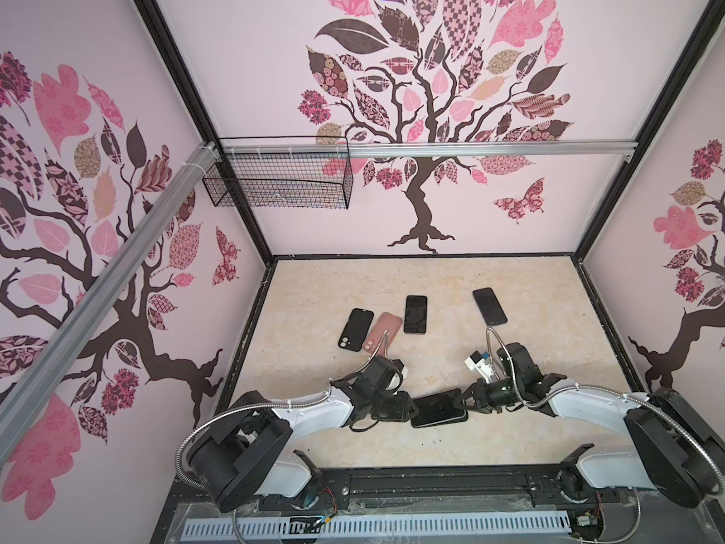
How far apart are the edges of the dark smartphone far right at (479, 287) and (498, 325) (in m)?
0.145
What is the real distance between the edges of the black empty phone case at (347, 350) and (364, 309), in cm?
14.6
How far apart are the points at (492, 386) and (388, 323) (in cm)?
39.8
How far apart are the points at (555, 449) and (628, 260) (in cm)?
75.5
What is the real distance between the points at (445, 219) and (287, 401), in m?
0.857
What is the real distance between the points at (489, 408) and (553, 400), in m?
0.167
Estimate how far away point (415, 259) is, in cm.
123.7
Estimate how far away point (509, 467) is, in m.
0.791
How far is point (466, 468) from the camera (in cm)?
78.2
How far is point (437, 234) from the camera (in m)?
1.225
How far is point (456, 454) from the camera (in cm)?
80.6
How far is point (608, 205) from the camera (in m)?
1.080
